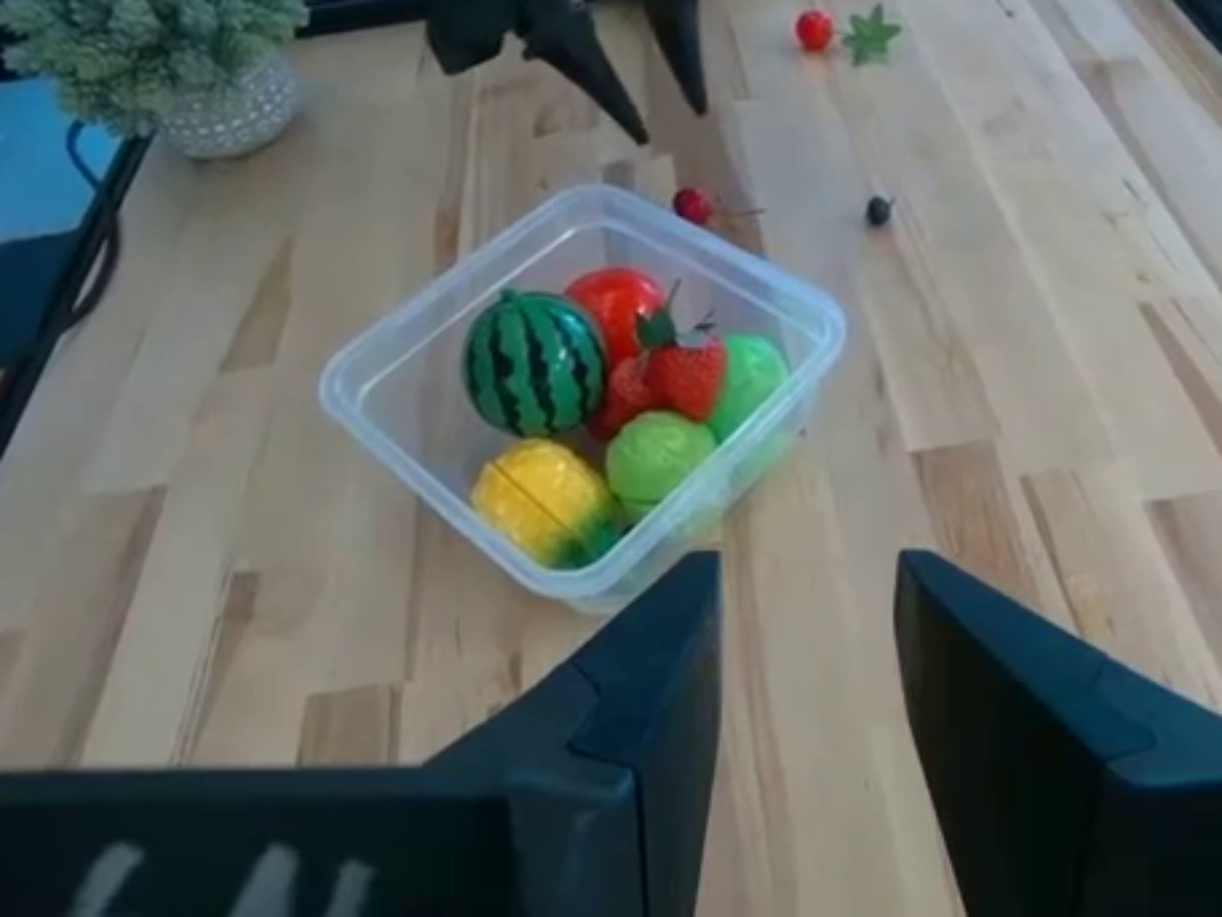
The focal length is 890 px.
Question: Determine the physical width of the striped watermelon.
A: 9 centimetres B: 6 centimetres
Answer: B

Question: what depth is the striped watermelon at
A: 18 centimetres B: 37 centimetres
Answer: B

